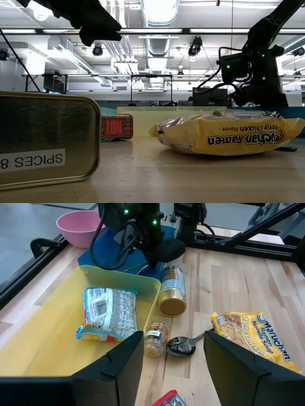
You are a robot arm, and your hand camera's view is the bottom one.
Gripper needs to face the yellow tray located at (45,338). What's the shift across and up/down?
22.0 cm left and 11.4 cm down, then it's aligned.
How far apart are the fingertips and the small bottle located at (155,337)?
I estimate 20.9 cm.
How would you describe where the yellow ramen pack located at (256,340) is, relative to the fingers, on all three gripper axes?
Shift 16.4 cm right, 11.3 cm down and 19.0 cm forward.
